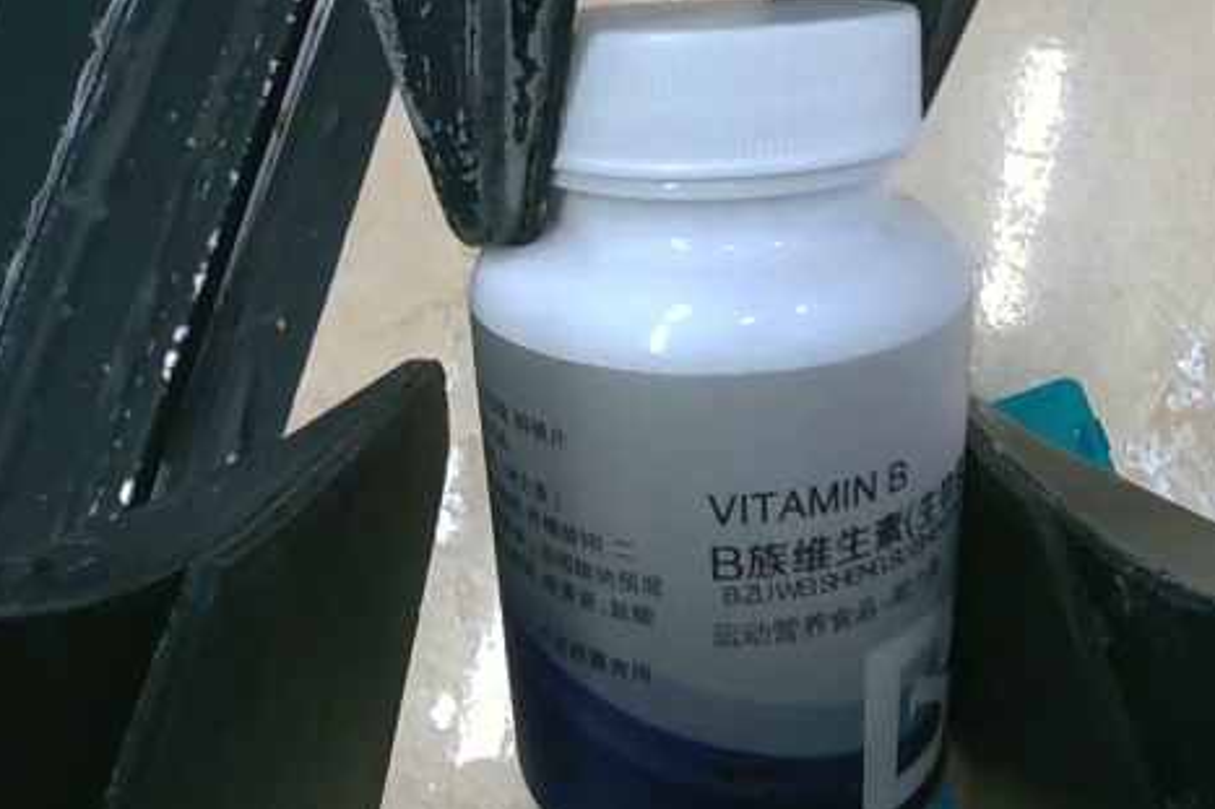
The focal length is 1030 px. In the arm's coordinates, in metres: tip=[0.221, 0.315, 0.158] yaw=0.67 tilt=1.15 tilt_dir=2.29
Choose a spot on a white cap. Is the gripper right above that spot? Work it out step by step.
White cap: at (734, 87)
Where the gripper would land: (661, 380)
Error right in the image: about 0.015 m
Error up in the image: about 0.014 m
Image right, in the arm's axes = (cos(yaw), sin(yaw)) = (cos(0.67), sin(0.67)) = (0.784, 0.621)
Image up, in the arm's axes = (-sin(yaw), cos(yaw)) = (-0.621, 0.784)
Move = error right * image right + error up * image up = 0.015 * (0.784, 0.621) + 0.014 * (-0.621, 0.784) = (0.003, 0.020) m
Target = tip + move = (0.221, 0.315) + (0.003, 0.020) = (0.224, 0.335) m
Distance to move = sqrt(0.003^2 + 0.020^2) = 0.02022 m
Lined up (within 0.02 m)? 0.02022 >= 0.02, so no
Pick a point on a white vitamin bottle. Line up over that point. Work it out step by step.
White vitamin bottle: at (721, 352)
Where the gripper would land: (661, 380)
Error right in the image: about 0.013 m
Error up in the image: about -0.008 m (measured parallel to the ground, though from here the point appears above the landing spot)
Image right, in the arm's axes = (cos(yaw), sin(yaw)) = (cos(0.67), sin(0.67)) = (0.784, 0.621)
Image up, in the arm's axes = (-sin(yaw), cos(yaw)) = (-0.621, 0.784)
Move = error right * image right + error up * image up = 0.013 * (0.784, 0.621) + (-0.008) * (-0.621, 0.784) = (0.015, 0.002) m
Target = tip + move = (0.221, 0.315) + (0.015, 0.002) = (0.236, 0.317) m
Distance to move = sqrt(0.015^2 + 0.002^2) = 0.015 m
Lined up before the move (within 0.02 m)? 0.015 < 0.02, so yes
